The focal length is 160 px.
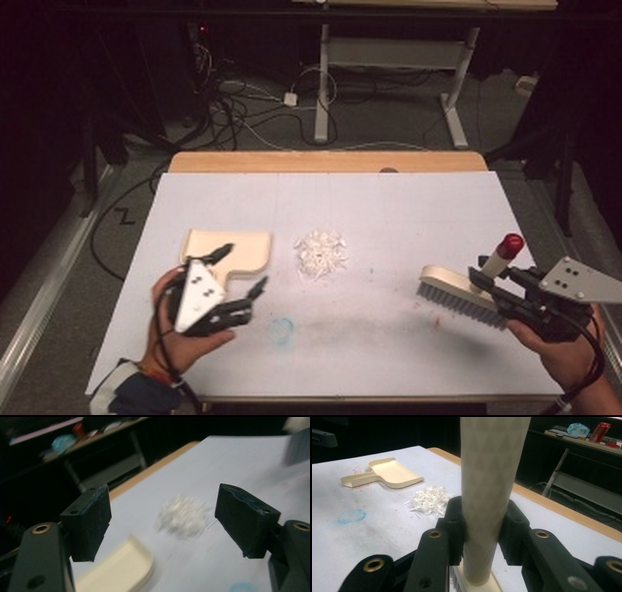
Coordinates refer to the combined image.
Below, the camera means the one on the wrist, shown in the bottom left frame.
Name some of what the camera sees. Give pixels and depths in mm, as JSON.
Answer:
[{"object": "dustpan", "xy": [120, 570], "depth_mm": 258}]

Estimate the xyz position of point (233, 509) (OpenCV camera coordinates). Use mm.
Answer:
(39, 3, 79)

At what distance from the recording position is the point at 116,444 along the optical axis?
65.33 inches

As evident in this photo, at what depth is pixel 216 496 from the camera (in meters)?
0.34

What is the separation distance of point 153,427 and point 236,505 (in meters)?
1.90

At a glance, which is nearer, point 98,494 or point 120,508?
point 98,494

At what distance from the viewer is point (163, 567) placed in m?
0.24

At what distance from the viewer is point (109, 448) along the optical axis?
1.63 m

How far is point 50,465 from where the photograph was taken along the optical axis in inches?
43.73

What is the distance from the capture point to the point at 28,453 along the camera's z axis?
4.474 ft

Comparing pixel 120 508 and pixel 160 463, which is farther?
pixel 160 463

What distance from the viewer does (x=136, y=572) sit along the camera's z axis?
9.77 inches

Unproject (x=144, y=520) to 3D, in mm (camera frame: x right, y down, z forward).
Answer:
(-23, 35, 344)

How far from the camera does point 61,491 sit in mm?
1538

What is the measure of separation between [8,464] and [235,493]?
72.11 inches

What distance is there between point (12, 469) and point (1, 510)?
38.0cm

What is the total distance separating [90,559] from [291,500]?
0.34 metres

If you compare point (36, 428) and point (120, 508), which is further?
point (36, 428)
